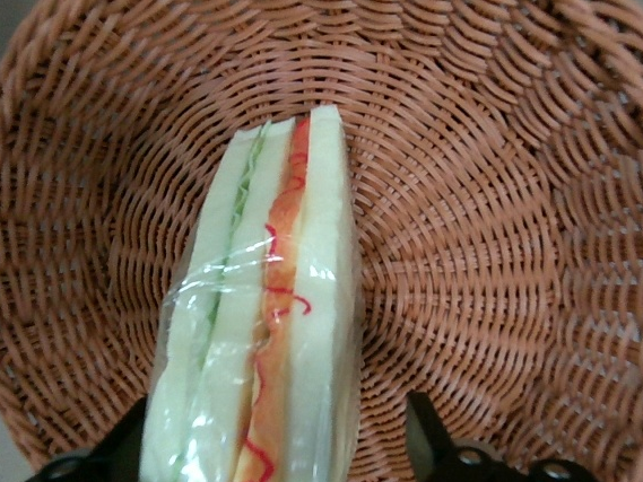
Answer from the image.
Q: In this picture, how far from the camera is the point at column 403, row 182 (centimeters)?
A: 19.7
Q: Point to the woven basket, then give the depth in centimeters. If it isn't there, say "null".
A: column 519, row 208, 18.5 cm
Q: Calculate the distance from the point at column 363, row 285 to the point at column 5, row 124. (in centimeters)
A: 15.9
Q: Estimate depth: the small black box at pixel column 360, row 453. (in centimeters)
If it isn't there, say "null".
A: null
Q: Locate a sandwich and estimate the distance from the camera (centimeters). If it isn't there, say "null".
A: column 259, row 343, 11.9 cm
